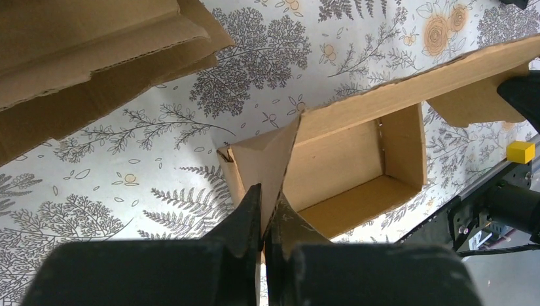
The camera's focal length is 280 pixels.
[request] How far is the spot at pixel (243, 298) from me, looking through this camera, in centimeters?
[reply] roughly 5.6 centimeters
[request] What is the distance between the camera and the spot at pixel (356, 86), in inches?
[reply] roughly 11.6 inches
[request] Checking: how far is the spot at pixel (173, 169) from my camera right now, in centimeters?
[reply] roughly 23.5 centimeters
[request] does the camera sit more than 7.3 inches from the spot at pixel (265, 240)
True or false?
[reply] false
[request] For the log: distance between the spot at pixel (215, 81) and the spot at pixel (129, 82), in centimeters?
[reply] roughly 8.3 centimeters
